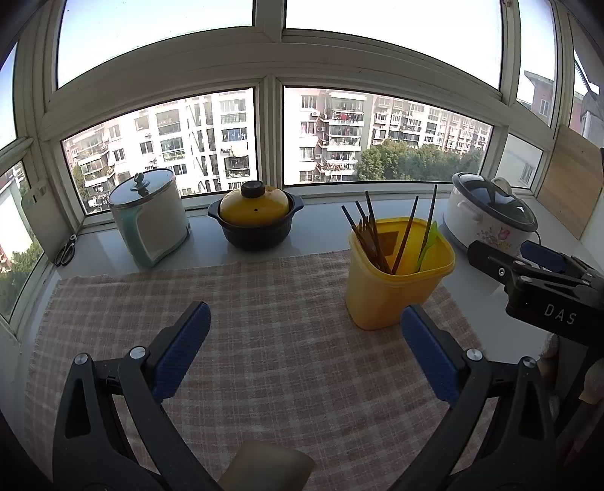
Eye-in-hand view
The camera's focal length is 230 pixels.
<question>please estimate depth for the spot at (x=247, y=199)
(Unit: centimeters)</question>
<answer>44.0 cm</answer>
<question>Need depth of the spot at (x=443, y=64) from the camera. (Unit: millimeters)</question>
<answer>462 mm</answer>
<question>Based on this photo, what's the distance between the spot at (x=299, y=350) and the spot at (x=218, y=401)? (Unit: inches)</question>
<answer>5.5 in</answer>
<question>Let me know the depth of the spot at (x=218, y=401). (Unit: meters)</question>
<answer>0.238 m</answer>
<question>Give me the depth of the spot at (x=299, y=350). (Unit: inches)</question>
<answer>12.2 in</answer>
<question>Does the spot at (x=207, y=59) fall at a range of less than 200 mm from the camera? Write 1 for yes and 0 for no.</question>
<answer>0</answer>
